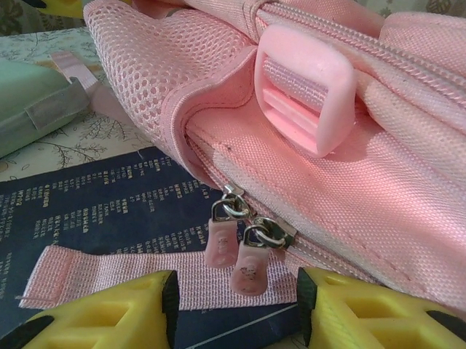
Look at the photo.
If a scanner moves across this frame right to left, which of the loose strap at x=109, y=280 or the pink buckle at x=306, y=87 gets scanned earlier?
The pink buckle.
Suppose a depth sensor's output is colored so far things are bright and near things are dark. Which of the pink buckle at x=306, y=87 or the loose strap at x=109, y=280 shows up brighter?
The loose strap.
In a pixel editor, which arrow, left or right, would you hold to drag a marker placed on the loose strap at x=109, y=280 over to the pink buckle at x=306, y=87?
Right.
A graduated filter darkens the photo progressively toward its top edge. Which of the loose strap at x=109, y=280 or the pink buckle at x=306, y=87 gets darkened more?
The pink buckle.
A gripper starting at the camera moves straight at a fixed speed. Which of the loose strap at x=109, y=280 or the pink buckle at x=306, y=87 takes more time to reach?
The loose strap.
